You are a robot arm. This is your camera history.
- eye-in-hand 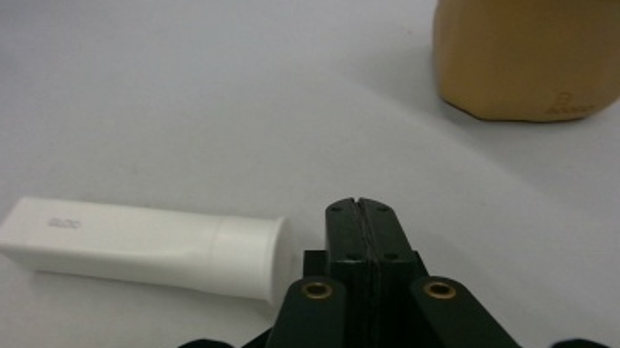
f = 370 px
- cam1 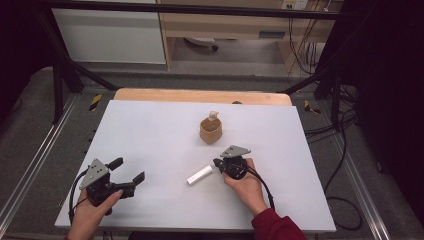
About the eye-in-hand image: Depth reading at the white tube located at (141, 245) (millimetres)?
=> 109 mm.
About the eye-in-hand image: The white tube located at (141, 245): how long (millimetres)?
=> 90 mm.
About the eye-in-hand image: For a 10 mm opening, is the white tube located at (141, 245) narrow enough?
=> No.
